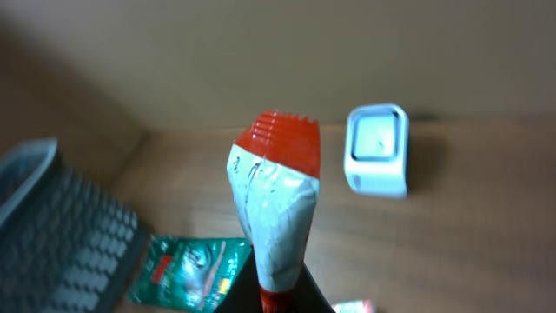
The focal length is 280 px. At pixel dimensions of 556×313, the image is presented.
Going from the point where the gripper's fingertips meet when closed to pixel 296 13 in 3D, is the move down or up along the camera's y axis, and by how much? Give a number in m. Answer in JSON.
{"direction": "up", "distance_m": 0.244}

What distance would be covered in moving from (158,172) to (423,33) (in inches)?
28.71

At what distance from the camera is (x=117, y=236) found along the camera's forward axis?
23.83 inches

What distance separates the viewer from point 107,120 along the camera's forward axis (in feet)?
2.98

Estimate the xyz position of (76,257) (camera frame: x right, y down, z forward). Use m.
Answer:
(-0.380, 0.196, 0.535)

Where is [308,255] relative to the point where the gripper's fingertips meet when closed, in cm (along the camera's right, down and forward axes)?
(5.5, 12.7, 36.2)

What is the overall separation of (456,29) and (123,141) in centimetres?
96.6

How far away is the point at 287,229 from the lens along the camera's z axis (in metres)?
0.06

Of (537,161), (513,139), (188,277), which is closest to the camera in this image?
(537,161)

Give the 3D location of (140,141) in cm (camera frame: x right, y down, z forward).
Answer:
(-47.9, -5.1, 99.8)

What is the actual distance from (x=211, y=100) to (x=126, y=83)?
0.27m

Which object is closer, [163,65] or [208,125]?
[163,65]

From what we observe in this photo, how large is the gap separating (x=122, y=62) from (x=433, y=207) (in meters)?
0.74

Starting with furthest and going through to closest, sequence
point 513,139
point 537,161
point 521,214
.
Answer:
point 513,139
point 537,161
point 521,214

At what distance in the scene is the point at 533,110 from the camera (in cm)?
40.7

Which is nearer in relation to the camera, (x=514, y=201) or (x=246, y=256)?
(x=514, y=201)

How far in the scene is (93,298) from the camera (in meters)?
0.57

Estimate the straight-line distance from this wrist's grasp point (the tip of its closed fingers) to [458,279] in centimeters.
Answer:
35.9

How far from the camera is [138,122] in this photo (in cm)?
96.8

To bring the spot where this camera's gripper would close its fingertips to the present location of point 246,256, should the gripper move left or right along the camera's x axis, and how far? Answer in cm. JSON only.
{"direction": "left", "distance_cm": 4.7}

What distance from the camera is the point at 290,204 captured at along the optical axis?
0.06 metres

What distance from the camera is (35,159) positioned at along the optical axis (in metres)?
0.56

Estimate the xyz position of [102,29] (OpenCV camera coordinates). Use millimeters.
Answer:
(-379, -277, 610)

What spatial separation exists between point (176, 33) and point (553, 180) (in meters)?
0.64

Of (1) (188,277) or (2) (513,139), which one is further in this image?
(1) (188,277)

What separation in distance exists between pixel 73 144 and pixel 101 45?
34.9 cm

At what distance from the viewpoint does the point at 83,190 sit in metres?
0.54
